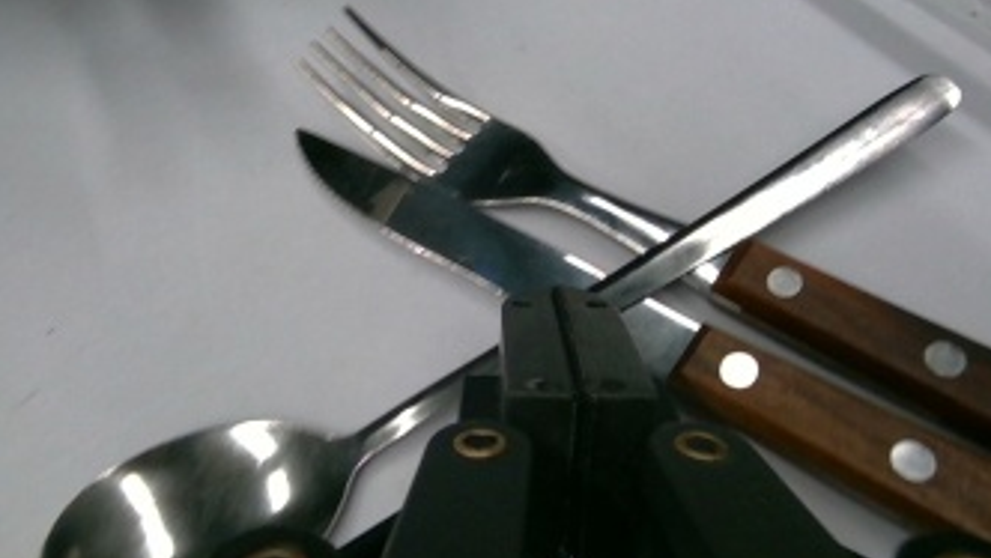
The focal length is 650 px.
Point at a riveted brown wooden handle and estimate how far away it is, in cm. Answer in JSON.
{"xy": [941, 481], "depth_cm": 9.4}
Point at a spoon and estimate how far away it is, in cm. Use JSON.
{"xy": [252, 475], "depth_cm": 11.6}
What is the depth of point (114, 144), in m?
0.175
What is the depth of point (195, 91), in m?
0.179
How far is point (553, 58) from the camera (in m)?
0.162
